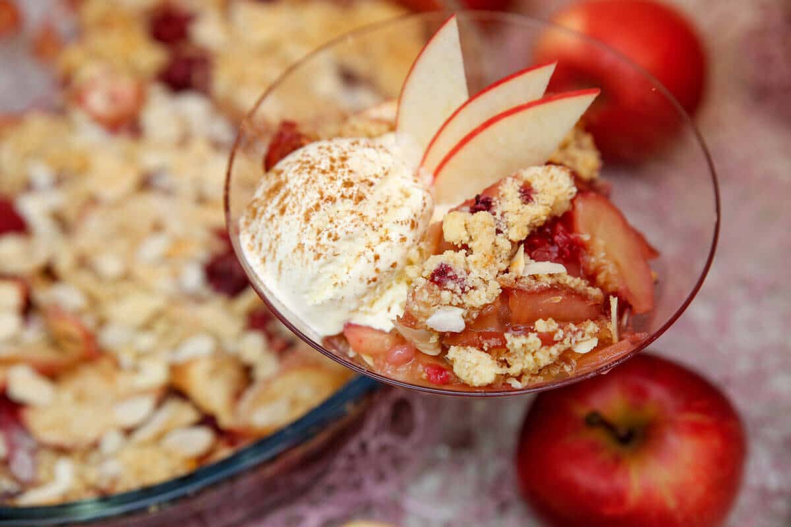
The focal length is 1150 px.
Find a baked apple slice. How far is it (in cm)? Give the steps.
Pixel: (614, 250)
Endpoints: (581, 194), (648, 310)
Size in the image = √((648 − 581)² + (310 − 194)²) = 134 px
Physical size ≈ 3.0 cm
Depth = focal length × physical size / size in the image = 1150 × 3.0 / 134 = 25.7 cm
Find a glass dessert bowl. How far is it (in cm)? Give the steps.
Pixel: (463, 213)
Endpoints: (229, 166), (708, 265)
Size in the image = √((708 − 229)² + (265 − 166)²) = 489 px
Physical size ≈ 10.9 cm
Depth = focal length × physical size / size in the image = 1150 × 10.9 / 489 = 25.6 cm
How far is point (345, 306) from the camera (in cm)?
25.6
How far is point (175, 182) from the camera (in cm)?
37.0
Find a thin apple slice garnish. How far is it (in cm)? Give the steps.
Pixel: (507, 145)
Endpoints: (434, 190), (596, 89)
Size in the image = √((596 − 434)² + (190 − 89)²) = 191 px
Physical size ≈ 4.3 cm
Depth = focal length × physical size / size in the image = 1150 × 4.3 / 191 = 25.9 cm
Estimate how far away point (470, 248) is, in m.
0.247
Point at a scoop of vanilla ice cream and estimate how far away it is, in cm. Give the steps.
Pixel: (337, 232)
Endpoints: (311, 326), (364, 138)
Size in the image = √((364 − 311)² + (326 − 138)²) = 195 px
Physical size ≈ 4.4 cm
Depth = focal length × physical size / size in the image = 1150 × 4.4 / 195 = 25.9 cm
